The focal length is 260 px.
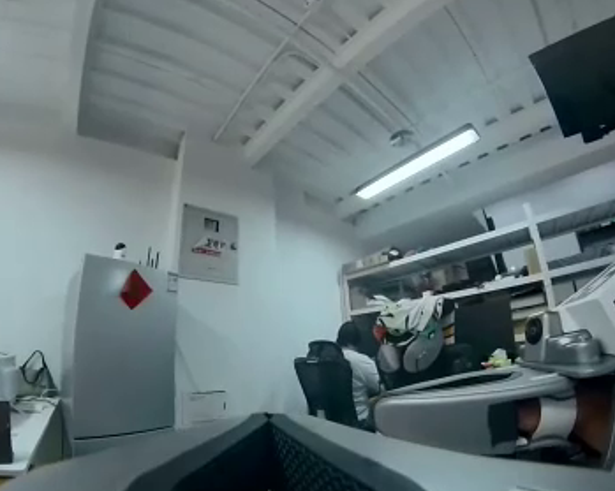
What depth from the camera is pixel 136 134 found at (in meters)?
2.037

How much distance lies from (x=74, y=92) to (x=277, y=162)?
1.921 meters

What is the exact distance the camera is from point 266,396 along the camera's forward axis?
1.823 meters

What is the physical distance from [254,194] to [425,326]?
73.62 inches

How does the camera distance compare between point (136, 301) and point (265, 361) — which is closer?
point (136, 301)

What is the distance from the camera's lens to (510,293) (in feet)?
6.282

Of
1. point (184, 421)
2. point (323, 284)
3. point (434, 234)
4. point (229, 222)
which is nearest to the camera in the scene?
point (184, 421)

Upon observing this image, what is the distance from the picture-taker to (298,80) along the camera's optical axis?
190.3 cm

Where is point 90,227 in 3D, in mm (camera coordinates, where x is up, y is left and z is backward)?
(178, 1502, -1521)

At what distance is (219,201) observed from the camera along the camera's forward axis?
83.31 inches

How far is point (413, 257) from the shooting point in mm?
2654

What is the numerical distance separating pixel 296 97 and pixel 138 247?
163.6 cm

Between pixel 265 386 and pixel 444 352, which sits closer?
pixel 444 352

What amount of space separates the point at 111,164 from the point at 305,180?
2017 millimetres

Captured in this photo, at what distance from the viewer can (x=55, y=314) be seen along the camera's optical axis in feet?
3.912

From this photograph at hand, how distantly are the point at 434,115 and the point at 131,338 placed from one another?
2.849 meters

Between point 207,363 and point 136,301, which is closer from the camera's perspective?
point 136,301

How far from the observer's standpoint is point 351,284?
3.165 meters

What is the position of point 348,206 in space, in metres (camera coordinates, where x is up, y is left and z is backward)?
(0.523, -0.544, -3.615)

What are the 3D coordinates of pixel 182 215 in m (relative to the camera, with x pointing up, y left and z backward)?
(0.243, 0.913, -1.842)

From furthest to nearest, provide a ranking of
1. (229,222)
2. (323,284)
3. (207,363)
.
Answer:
(323,284) > (229,222) > (207,363)

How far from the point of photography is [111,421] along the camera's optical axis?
0.814 metres

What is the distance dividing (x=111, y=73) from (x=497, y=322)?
317.9 centimetres
